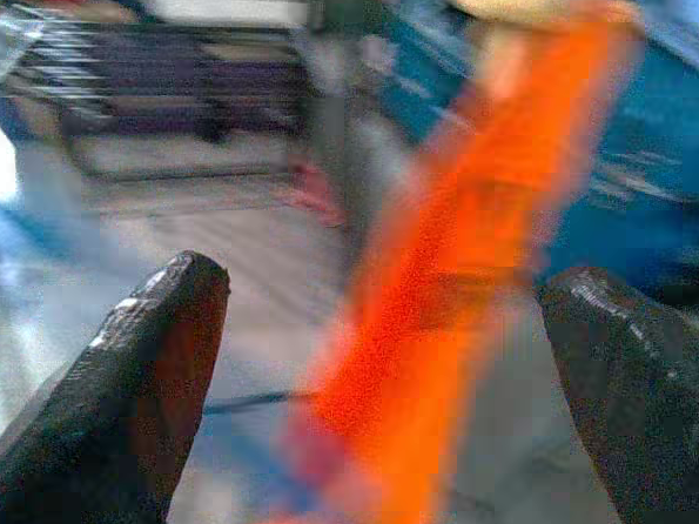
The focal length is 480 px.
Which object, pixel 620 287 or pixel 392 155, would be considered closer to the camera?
pixel 620 287

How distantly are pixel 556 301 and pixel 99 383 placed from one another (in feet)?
0.27

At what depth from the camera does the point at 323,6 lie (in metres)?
0.95

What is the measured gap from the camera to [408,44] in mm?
850

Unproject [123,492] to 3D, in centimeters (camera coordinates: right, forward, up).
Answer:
(-3.0, 6.3, -3.1)

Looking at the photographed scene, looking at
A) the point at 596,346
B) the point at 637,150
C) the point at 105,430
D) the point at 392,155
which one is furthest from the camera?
the point at 392,155

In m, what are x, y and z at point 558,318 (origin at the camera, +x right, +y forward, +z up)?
(0.041, 0.094, -0.011)

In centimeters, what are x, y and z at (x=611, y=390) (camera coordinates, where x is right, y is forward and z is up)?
(4.2, 7.7, -2.1)

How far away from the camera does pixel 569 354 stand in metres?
0.09

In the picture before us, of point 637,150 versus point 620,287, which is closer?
point 620,287

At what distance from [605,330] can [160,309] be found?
0.234 feet

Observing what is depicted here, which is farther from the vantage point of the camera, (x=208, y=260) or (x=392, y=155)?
(x=392, y=155)

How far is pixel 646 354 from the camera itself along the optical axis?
0.224ft

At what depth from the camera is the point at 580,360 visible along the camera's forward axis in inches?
3.37

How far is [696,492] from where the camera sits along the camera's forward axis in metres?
0.06

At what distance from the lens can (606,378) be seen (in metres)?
0.08

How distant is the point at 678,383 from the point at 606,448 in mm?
22

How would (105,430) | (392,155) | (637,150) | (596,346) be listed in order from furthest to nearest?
(392,155) > (637,150) > (596,346) > (105,430)

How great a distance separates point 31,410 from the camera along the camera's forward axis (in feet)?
0.20

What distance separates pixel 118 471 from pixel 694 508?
75mm

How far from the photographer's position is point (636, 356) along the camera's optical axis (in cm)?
7.0
